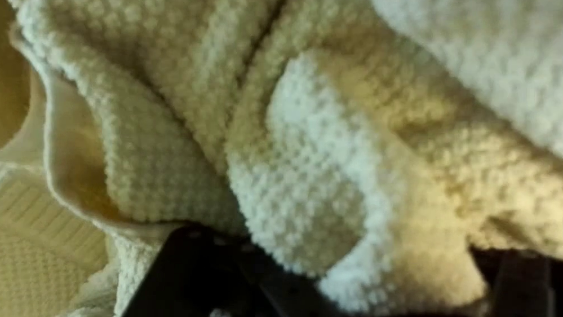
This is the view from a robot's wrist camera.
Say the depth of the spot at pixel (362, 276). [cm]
8.7cm or so.
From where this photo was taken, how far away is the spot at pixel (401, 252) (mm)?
About 86mm.
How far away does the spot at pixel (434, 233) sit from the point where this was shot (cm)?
9.1cm, roughly.
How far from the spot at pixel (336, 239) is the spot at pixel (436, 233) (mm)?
Around 22mm, point to point.
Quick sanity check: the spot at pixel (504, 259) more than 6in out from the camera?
No.
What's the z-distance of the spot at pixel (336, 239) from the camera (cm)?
Estimated at 9.9cm.
